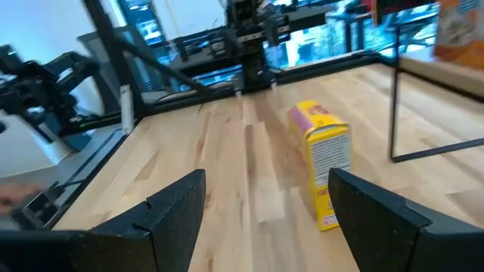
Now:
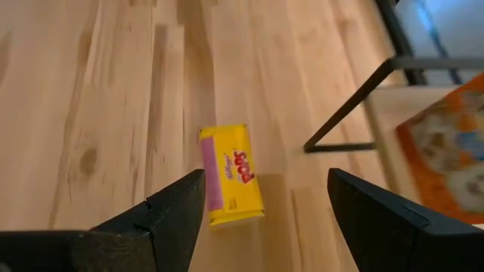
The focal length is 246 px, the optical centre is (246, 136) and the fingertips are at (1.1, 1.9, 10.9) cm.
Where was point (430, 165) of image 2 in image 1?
[464, 42]
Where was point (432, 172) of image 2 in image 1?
[469, 45]
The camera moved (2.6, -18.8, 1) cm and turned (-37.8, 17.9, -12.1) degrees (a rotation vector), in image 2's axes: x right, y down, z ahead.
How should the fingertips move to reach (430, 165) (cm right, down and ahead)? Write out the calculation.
Same point in image 1: (464, 42)
Lens distortion: small
Without the rotation = (464, 42) rotated by (37.8, -17.9, 12.1) degrees = (457, -111)
Parallax in y = -111 − 165 = -276 px
Pixels from centre = -111 − 136 = -247 px
Depth = (focal length × move down − pixels from centre × move ahead) / parallax = (246 × (-18.8) − (-247) × 1) / (-276) = (-4624.8 − (-247)) / (-276) = -4377.8 / (-276) = 15.9 cm
Right of the camera ≈ 12.1 cm
Down from the camera ≈ 1.9 cm
Offset = (right, down, depth) − fingertips = (12.1, 1.9, 15.9) − (1.1, 1.9, 10.9) = (11.0, 0.0, 5.0) cm
Between the fingers? no
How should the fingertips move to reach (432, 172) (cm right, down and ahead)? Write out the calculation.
Same point in image 1: (469, 45)
Lens distortion: small
Without the rotation = (469, 45) rotated by (37.8, -17.9, 12.1) degrees = (458, -103)
Parallax in y = -103 − 172 = -275 px
Pixels from centre = -103 − 136 = -239 px
Depth = (focal length × move down − pixels from centre × move ahead) / parallax = (246 × (-18.8) − (-239) × 1) / (-275) = (-4624.8 − (-239)) / (-275) = -4385.8 / (-275) = 15.9 cm
Right of the camera = (x − centre x) × depth / focal length = (432 − 246) × 15.9 / 246 = 12.0 cm
Down from the camera = (y − centre y) × depth / focal length = (172 − 136) × 15.9 / 246 = 2.3 cm
Offset = (right, down, depth) − fingertips = (12.0, 2.3, 15.9) − (1.1, 1.9, 10.9) = (10.9, 0.4, 5.0) cm
Between the fingers? no
